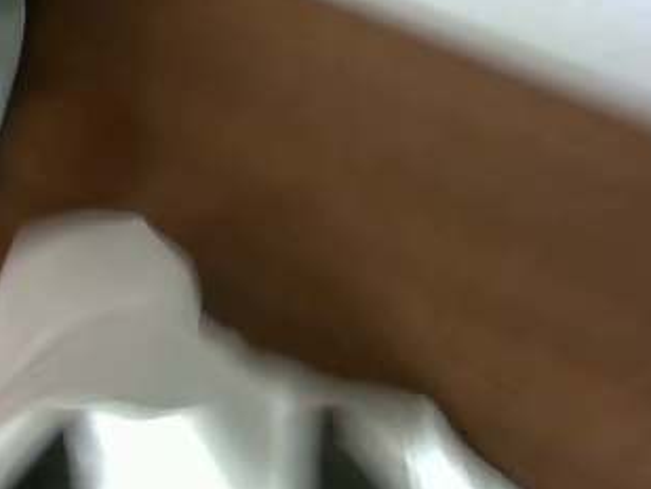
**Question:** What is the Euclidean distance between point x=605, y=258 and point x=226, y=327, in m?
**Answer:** 0.16

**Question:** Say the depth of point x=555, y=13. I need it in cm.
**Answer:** 30

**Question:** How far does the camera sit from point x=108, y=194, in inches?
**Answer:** 12

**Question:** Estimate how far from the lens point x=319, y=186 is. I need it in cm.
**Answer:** 31

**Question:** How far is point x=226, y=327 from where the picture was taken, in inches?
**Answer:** 12

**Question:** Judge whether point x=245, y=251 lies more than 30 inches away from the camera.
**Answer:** no

